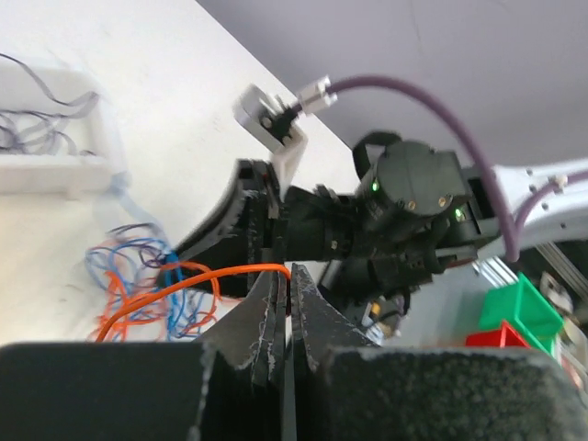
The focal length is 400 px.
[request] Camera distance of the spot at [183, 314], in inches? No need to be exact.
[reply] Roughly 17 inches.
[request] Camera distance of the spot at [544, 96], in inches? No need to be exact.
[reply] Roughly 25 inches.
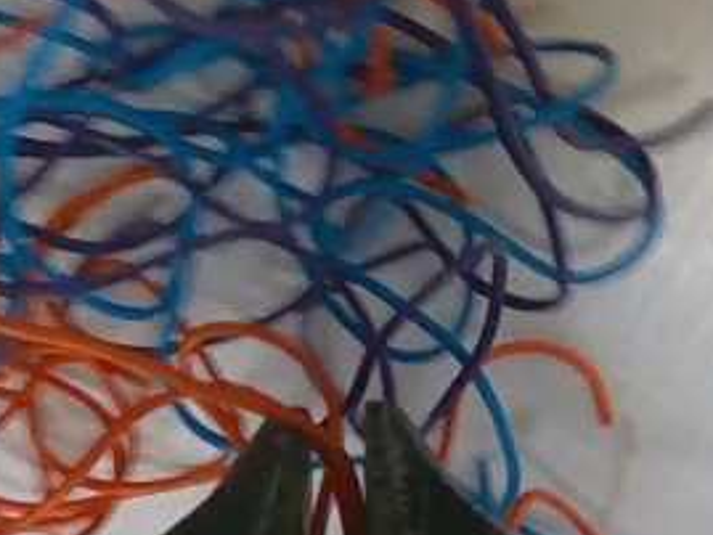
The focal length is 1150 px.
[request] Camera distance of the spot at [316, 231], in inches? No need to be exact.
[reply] Roughly 7 inches.
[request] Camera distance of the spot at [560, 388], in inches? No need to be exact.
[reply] Roughly 7 inches.
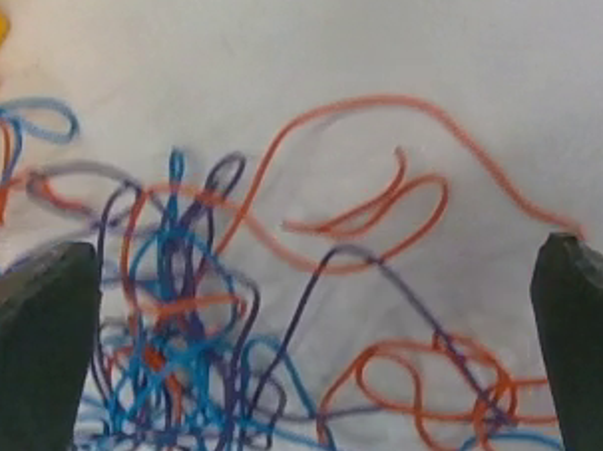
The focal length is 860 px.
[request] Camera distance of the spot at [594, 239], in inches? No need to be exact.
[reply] Roughly 9 inches.
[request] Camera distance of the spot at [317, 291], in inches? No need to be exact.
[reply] Roughly 11 inches.
